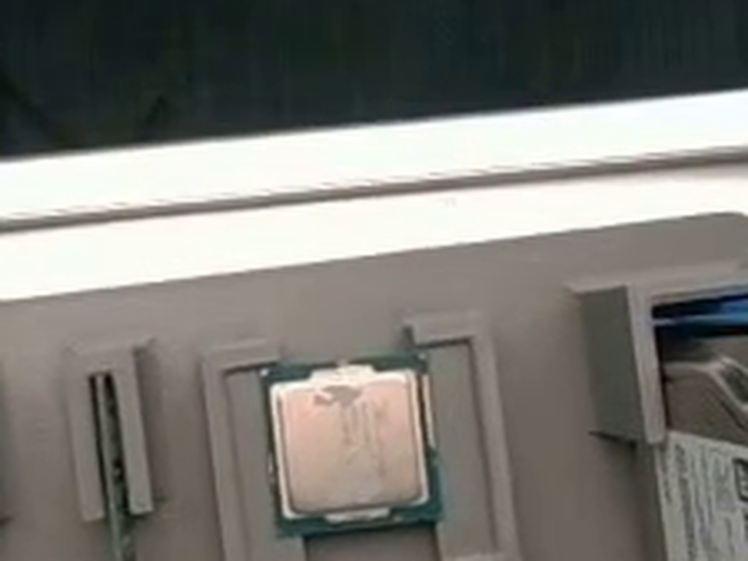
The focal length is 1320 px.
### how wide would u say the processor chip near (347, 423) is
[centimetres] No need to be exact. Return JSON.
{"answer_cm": 3}

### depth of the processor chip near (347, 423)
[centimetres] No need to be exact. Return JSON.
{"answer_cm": 29}

